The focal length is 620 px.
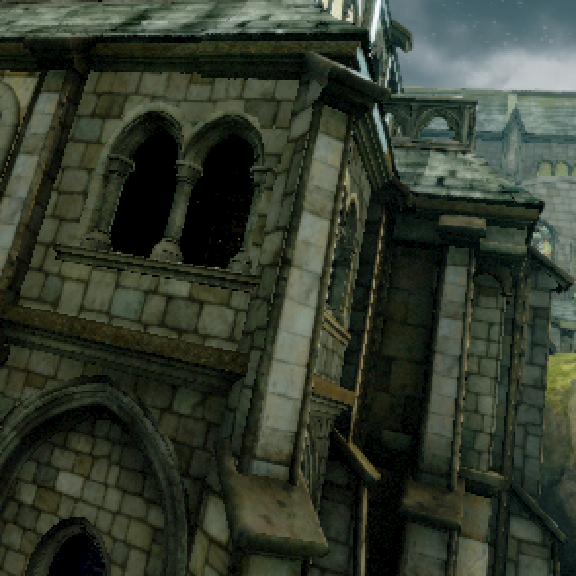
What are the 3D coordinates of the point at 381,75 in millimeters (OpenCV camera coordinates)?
(2320, -5328, 15235)

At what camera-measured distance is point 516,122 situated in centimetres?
3839

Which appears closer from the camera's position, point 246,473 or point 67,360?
point 246,473

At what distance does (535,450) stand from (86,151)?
29.8ft

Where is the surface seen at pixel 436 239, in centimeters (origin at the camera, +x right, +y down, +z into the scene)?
(247, -91, 1099)

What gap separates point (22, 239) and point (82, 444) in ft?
7.78

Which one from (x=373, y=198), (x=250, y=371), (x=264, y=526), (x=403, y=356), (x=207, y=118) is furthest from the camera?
(x=403, y=356)

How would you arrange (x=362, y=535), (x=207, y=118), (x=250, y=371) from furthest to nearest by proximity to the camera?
1. (x=362, y=535)
2. (x=207, y=118)
3. (x=250, y=371)

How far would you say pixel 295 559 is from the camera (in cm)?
567

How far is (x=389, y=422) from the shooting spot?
423 inches

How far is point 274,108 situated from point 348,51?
3.32 feet

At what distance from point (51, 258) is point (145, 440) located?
2353 millimetres

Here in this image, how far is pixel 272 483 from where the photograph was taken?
589 centimetres

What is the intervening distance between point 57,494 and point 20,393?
1.12 meters

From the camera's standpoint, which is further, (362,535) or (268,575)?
(362,535)

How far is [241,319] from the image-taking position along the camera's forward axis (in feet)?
21.1

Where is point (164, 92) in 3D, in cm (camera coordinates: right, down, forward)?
(-150, -239, 725)

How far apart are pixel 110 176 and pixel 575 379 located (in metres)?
12.9

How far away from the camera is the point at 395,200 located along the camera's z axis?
33.7 ft

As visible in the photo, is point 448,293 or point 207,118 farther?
point 448,293

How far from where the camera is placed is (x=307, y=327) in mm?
6196

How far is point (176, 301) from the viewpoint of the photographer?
6.63 meters

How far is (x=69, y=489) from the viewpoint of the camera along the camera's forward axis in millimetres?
6812
